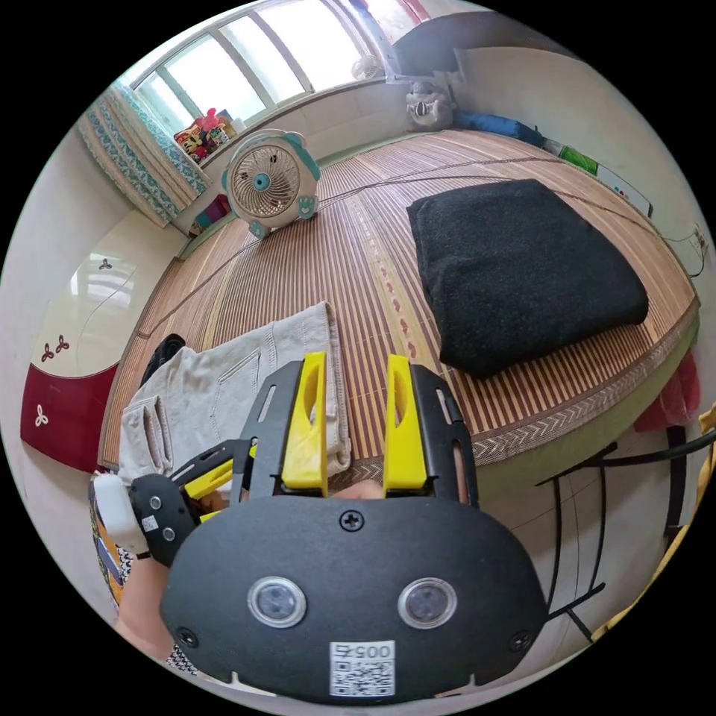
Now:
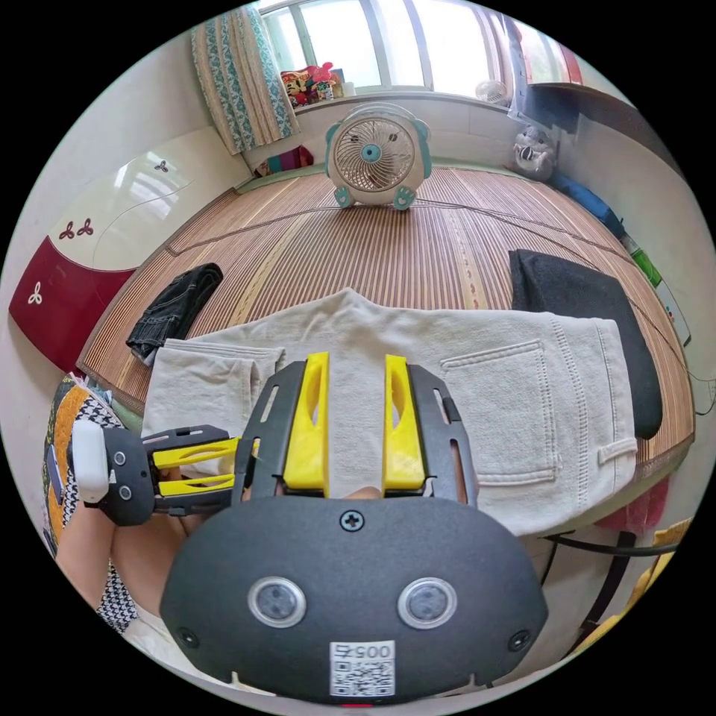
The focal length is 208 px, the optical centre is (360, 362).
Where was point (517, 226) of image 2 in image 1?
[420, 180]
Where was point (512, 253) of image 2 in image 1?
[409, 208]
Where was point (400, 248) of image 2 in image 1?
[311, 254]
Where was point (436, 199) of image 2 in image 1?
[341, 192]
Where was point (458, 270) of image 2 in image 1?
[363, 248]
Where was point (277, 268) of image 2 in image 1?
[221, 316]
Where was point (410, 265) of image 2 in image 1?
[320, 265]
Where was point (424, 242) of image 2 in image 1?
[330, 237]
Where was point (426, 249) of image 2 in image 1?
[332, 244]
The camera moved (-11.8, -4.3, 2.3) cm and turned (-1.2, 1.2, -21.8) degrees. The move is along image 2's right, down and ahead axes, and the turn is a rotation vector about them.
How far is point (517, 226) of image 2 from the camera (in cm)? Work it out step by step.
In image 1: (420, 180)
Lens distortion: too large to triangulate
Depth by eye ≈ 45.5 cm
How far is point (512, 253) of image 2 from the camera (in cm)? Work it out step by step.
In image 1: (409, 208)
Lens distortion: too large to triangulate
Depth by eye ≈ 35.7 cm
